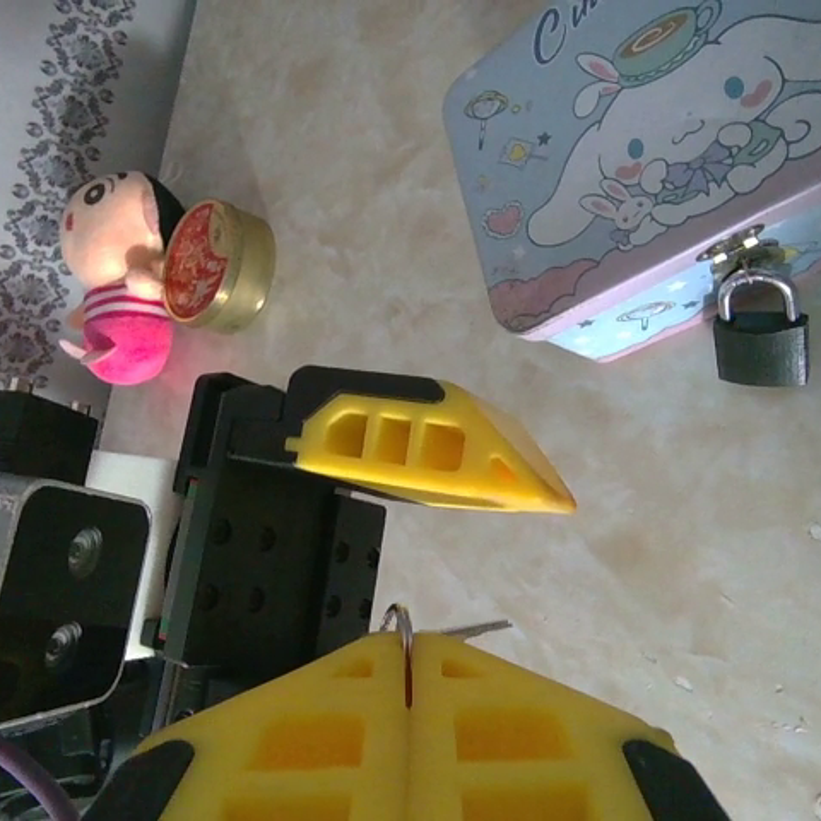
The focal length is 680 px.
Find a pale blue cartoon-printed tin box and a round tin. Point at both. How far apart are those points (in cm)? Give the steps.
Pale blue cartoon-printed tin box: at (628, 132), depth ≈ 24.1 cm
Round tin: at (221, 252), depth ≈ 48.7 cm
Offset in the image plane ≈ 21.2 cm
Depth offset = 48.7 - 24.1 = 24.6 cm
Straight-line distance = sqrt(offset in the image plane^2 + depth offset^2) = sqrt(21.2^2 + 24.6^2) = 32.5 cm
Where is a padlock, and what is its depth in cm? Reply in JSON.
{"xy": [761, 346], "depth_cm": 24.7}
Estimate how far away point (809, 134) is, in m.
0.20
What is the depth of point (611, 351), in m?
0.30
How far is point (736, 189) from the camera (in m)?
0.21
